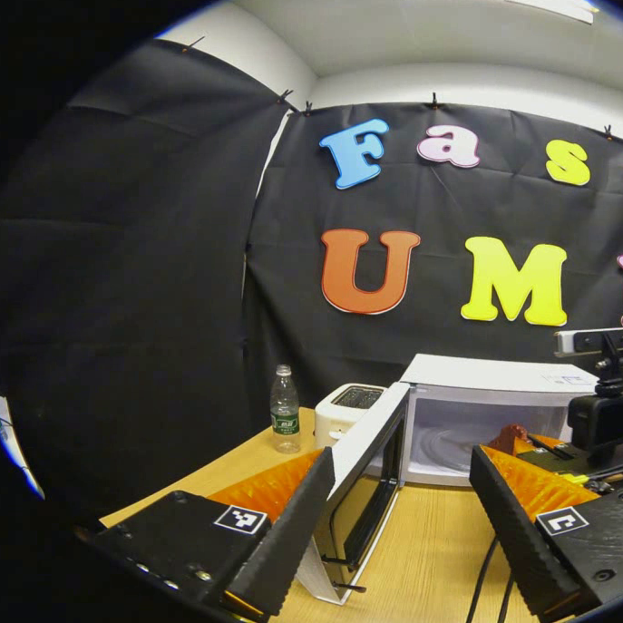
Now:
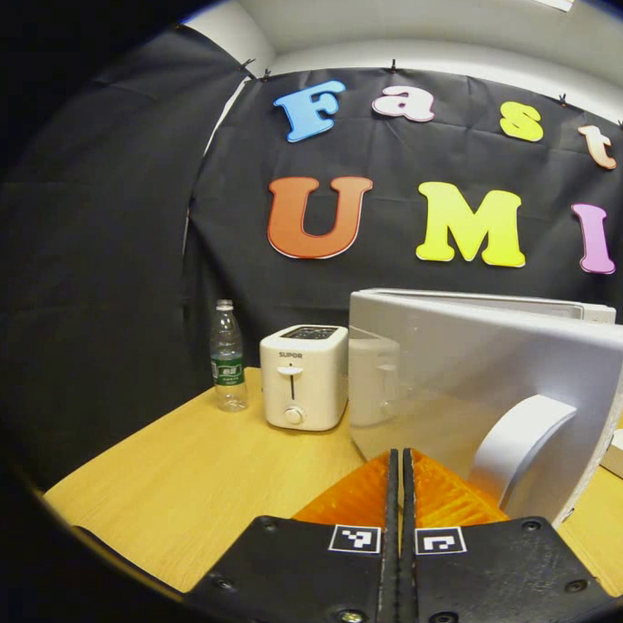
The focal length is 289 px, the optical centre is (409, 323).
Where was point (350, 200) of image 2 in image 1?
[399, 256]
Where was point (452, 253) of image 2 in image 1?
[495, 312]
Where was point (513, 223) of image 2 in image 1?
[557, 280]
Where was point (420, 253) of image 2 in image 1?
[465, 312]
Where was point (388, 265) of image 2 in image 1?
[435, 323]
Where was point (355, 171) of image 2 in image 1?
[404, 224]
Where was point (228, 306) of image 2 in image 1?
[285, 370]
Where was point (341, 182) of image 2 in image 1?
[390, 237]
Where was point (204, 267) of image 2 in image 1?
[262, 314]
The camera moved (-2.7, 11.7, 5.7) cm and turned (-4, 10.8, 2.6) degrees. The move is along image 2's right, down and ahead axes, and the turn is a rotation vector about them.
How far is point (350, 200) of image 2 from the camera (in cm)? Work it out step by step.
Match in image 1: (399, 256)
Lens distortion: too large to triangulate
Depth ≈ 75.2 cm
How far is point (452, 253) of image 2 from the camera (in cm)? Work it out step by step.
Match in image 1: (495, 312)
Lens distortion: too large to triangulate
Depth ≈ 80.0 cm
